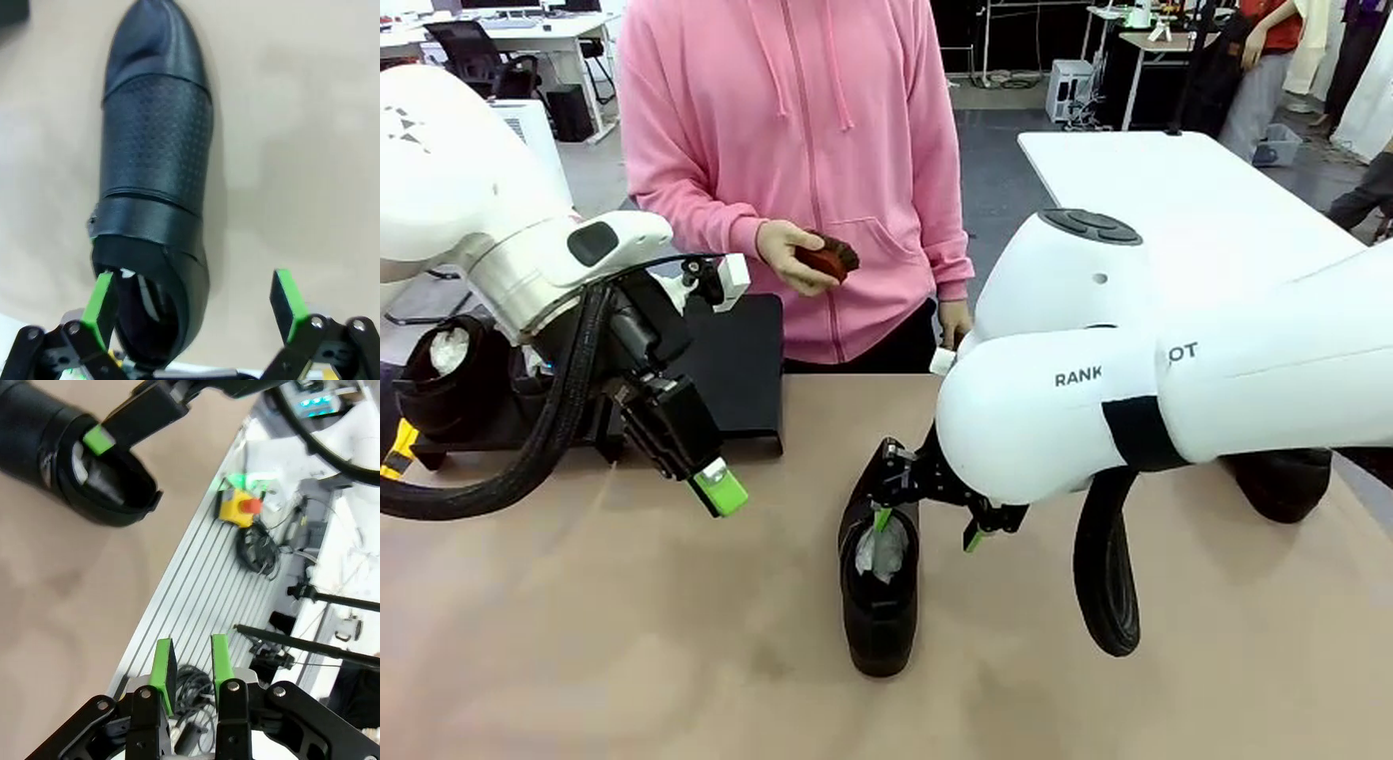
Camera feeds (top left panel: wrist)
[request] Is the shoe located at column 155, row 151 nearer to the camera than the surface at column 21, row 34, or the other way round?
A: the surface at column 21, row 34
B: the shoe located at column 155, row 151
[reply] B
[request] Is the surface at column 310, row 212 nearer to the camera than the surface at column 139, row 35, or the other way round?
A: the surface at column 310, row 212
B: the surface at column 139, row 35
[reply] B
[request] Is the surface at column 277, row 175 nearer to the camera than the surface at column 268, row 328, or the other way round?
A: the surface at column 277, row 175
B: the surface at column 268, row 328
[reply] A
